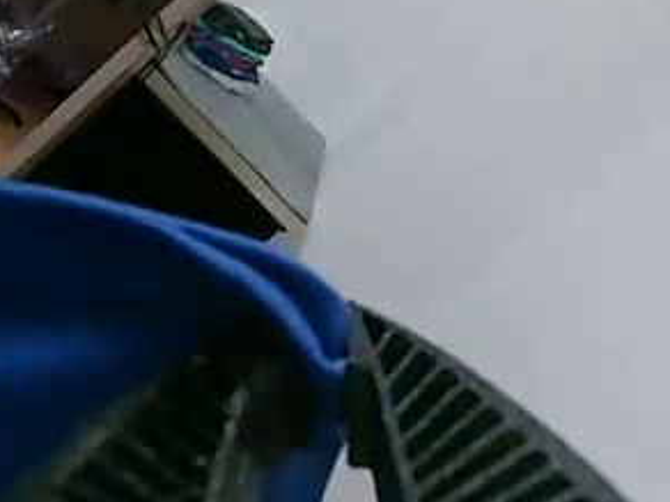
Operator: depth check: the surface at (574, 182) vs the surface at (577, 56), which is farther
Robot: the surface at (577, 56)
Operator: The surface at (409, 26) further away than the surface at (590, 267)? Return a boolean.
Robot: true
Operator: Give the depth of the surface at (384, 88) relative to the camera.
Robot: 148 cm
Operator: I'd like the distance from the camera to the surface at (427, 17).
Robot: 145 cm
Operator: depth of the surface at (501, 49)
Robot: 142 cm
